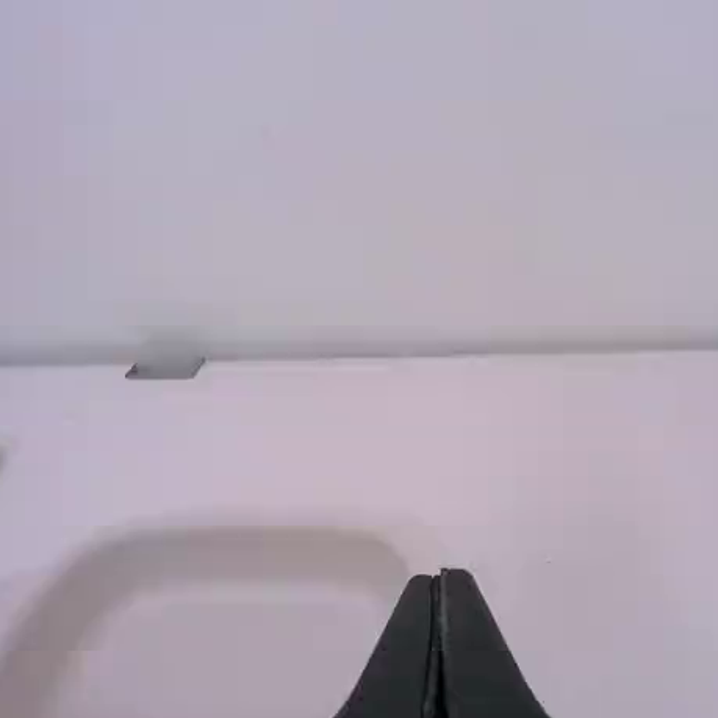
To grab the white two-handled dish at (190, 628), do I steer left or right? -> left
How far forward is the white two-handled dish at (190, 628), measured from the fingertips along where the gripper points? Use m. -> 0.159
